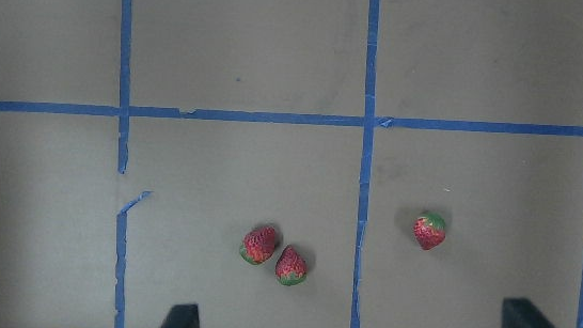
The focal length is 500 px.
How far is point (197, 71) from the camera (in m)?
0.49
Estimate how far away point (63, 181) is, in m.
0.50
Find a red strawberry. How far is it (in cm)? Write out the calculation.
Location: (430, 228)
Edges: (422, 214), (437, 243)
Span in pixels = sqrt((437 - 422)^2 + (243 - 214)^2) = 33 px
Physical span: about 3.1 cm
Distance = focal length * physical span / span in pixels = 500 * 3.1 / 33 = 47.0 cm
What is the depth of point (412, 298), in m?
0.51
